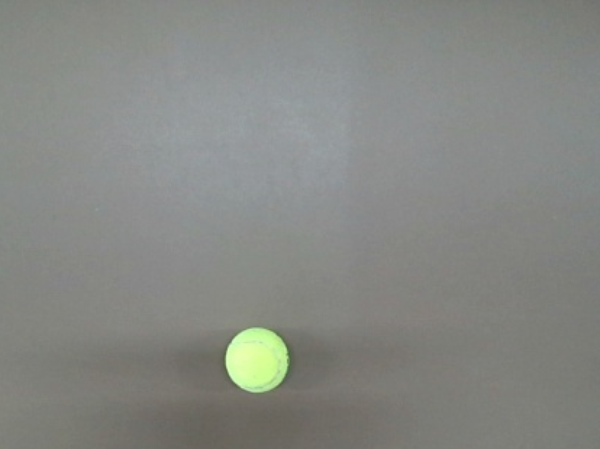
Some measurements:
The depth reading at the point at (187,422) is 58.8 centimeters.
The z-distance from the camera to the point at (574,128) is 62.0 centimeters.
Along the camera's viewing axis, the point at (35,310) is 57.5 centimeters out.
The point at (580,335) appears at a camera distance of 62.0 centimeters.
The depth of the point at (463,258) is 61.1 centimeters.
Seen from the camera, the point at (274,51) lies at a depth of 59.5 centimeters.
